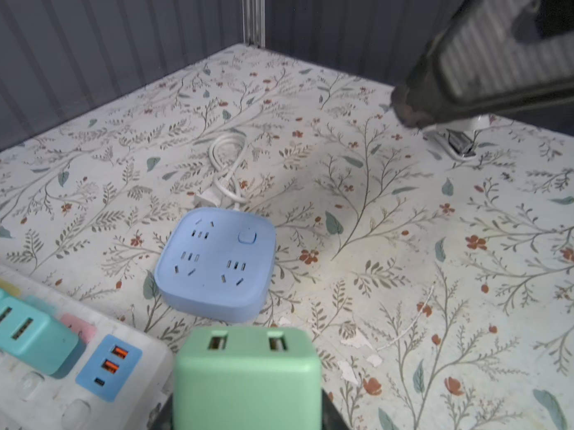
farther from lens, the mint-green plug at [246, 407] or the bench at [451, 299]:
bench
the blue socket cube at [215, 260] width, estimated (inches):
4
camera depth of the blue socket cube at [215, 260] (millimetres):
240
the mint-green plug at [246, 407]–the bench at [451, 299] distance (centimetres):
24
